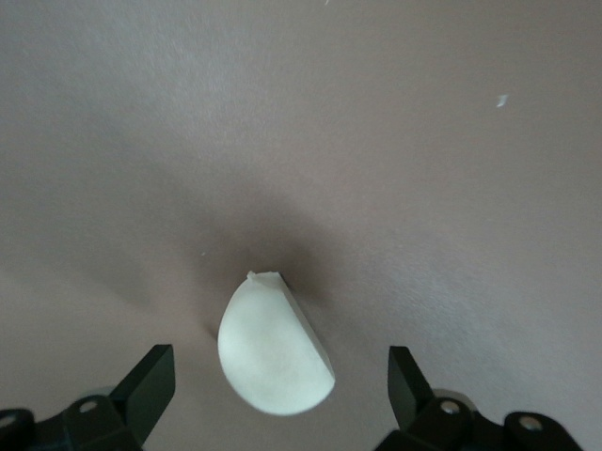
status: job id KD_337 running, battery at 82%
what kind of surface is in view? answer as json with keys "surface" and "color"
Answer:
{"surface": "plain smooth surface", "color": "greyish beige"}
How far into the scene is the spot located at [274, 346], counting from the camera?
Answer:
17 cm.
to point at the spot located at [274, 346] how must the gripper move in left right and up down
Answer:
Left: 0 cm, up: 1 cm.
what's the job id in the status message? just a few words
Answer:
KD_337
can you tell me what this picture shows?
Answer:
a smooth white rounded object with one flat side sits on a plain greyish-beige surface, with two black gripper jaws at the bottom edge of the view.
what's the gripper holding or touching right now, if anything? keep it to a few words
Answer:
nothing, its jaws are open
